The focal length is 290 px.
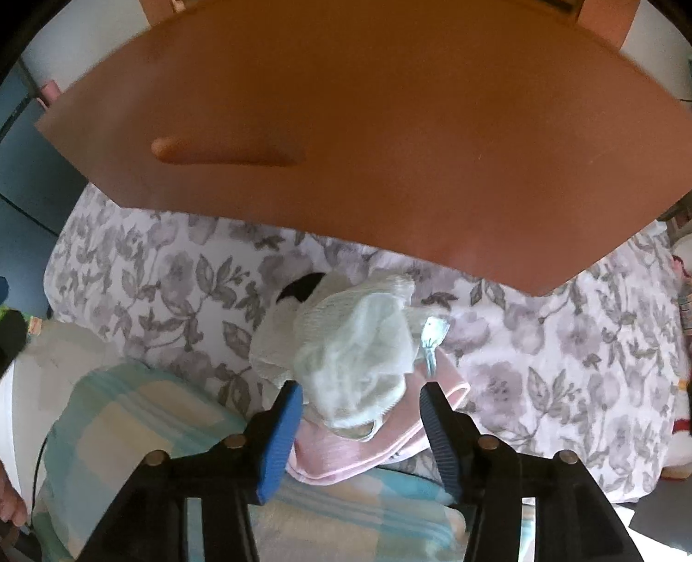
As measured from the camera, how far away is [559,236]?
3.85 inches

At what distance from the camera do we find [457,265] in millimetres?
154

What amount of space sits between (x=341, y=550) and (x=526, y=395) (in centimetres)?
23.8

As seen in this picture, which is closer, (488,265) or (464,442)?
(464,442)

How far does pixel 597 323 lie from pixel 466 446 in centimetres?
33.3

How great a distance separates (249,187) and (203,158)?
3.2 centimetres

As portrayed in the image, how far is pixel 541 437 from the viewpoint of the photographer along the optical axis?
0.214 m

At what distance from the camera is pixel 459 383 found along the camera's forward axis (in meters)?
0.153

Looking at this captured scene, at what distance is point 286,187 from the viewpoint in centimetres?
13.7

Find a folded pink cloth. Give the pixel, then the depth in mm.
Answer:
(377,444), 148 mm

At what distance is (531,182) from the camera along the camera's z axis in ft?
0.269

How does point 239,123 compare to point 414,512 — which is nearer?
point 239,123

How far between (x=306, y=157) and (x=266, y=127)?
0.022m

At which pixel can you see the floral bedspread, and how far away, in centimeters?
(159, 282), 32.1 centimeters

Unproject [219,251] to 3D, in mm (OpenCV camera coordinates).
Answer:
(-156, -39, 325)

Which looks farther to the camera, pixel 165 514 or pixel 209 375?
pixel 209 375

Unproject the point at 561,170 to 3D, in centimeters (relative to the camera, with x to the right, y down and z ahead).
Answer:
(7.1, -4.0, 7.0)

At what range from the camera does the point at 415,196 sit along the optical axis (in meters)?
0.115

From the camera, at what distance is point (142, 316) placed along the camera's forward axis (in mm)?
306
